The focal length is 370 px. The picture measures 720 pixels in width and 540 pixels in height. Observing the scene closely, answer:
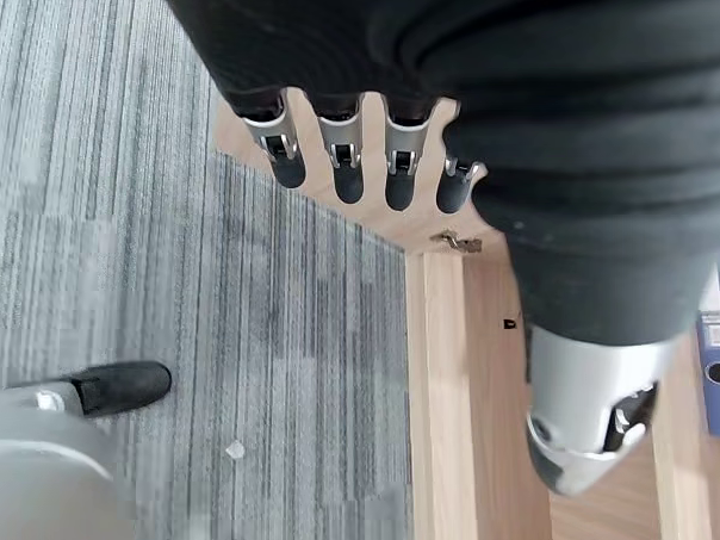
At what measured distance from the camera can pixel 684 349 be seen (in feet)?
1.43

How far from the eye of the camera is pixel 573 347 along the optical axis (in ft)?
0.24

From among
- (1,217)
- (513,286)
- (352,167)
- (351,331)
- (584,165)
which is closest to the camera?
(584,165)

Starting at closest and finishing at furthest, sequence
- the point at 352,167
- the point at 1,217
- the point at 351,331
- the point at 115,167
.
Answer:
the point at 352,167 < the point at 1,217 < the point at 115,167 < the point at 351,331

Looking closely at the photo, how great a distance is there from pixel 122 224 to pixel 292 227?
0.830 feet

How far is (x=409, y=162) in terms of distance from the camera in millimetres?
166

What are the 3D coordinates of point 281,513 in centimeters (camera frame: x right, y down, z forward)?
(-12.7, 39.5, 59.0)

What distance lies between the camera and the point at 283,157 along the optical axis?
15.3 centimetres

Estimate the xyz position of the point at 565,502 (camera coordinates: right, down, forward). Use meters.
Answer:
(0.442, 0.500, 0.761)

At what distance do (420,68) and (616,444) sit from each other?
0.09 m

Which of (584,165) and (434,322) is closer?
(584,165)

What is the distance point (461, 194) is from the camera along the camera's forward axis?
162mm

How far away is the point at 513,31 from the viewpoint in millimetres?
50

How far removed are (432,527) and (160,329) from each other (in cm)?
58.3

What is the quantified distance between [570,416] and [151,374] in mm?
575

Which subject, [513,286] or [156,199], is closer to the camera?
[156,199]

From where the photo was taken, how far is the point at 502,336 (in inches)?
31.74

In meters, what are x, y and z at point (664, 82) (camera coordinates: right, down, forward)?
(0.038, -0.023, 0.047)

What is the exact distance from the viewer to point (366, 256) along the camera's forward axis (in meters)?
0.75

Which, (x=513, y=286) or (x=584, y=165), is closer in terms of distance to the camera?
(x=584, y=165)

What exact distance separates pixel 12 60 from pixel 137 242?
28.5 cm

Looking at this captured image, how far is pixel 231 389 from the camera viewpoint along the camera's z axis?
1.924 ft

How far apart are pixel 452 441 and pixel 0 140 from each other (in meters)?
0.84
